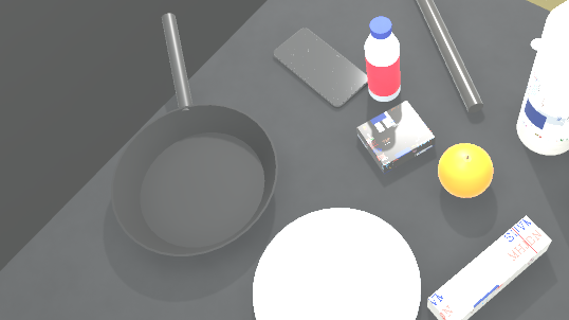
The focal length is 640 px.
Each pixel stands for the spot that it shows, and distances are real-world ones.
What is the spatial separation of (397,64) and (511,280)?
338 millimetres

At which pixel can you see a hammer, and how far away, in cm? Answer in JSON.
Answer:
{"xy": [435, 21], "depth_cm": 101.0}

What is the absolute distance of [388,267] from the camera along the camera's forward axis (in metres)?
0.856

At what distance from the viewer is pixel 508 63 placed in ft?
3.216

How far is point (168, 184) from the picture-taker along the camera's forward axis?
976 mm

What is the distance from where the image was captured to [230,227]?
3.043ft

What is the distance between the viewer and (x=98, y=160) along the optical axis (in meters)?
1.367

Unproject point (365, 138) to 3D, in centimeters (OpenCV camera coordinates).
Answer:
(11.9, -3.2, 93.2)

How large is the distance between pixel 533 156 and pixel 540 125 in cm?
7.3

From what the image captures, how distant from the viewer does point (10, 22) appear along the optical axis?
3.378 feet

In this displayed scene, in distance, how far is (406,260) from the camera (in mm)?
850

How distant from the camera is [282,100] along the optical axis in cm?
101.8

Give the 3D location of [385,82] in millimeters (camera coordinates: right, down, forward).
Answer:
(150, -115, 938)

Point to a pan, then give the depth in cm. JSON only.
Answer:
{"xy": [193, 172], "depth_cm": 98.0}
